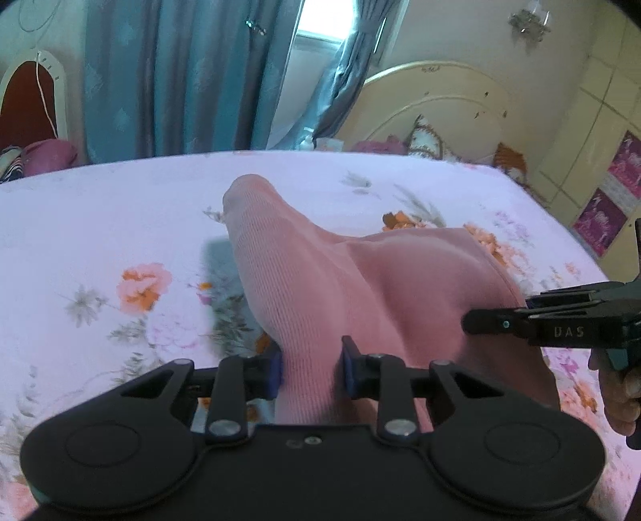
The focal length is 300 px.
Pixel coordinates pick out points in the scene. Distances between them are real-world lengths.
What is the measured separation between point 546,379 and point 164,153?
4.467ft

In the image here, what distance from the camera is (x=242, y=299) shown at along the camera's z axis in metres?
0.268

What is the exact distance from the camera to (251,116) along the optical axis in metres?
1.094

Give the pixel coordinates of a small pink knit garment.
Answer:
(361, 277)

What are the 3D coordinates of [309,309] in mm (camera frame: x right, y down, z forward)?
(-1, 19, 157)

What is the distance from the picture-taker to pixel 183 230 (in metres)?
0.313

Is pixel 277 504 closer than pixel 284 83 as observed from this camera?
Yes

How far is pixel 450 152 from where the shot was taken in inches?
56.48

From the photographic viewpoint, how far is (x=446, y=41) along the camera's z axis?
1.081m

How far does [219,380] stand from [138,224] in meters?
0.294

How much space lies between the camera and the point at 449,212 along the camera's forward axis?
1.610ft

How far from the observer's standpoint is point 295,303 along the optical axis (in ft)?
0.520

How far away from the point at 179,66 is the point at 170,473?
1.262 metres

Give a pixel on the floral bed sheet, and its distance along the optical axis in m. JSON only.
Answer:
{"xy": [100, 225], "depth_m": 0.288}

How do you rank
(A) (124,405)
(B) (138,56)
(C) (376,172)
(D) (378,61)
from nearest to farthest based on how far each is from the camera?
(A) (124,405)
(C) (376,172)
(B) (138,56)
(D) (378,61)

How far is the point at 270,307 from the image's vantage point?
0.521 ft

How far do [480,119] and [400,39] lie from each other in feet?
2.394

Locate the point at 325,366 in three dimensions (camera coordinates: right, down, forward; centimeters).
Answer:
(0.6, 4.4, 14.0)

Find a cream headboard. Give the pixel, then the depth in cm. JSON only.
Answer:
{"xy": [437, 100], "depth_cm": 129.9}
